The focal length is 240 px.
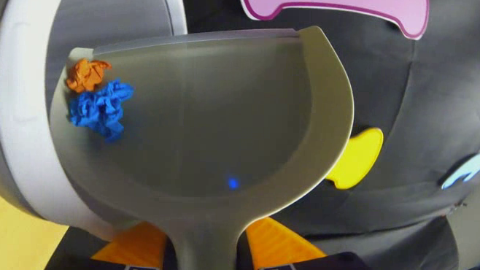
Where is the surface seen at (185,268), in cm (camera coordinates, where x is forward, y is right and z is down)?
(8.7, -2.1, 6.9)

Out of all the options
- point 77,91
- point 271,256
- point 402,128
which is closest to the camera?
point 271,256

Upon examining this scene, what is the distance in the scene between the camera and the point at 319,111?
0.16 metres

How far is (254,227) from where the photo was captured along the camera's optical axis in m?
0.12

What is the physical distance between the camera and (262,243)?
0.336 ft

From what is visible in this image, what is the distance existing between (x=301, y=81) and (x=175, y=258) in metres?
0.15

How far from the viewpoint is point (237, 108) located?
16.2 cm

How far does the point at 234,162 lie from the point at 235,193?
24 millimetres

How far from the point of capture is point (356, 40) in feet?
1.05

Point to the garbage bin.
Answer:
(31, 76)

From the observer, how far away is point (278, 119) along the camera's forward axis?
6.41 inches

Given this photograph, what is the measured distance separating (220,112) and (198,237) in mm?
94

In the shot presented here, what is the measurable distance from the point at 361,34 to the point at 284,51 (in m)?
0.25

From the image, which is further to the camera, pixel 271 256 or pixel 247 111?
pixel 247 111

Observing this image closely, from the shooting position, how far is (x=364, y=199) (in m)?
0.58

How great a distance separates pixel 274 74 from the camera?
16.5 cm

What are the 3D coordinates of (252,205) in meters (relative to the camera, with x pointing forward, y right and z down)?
(0.133, 0.008, 0.048)

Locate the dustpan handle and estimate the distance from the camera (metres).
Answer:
(209, 266), 0.090 metres
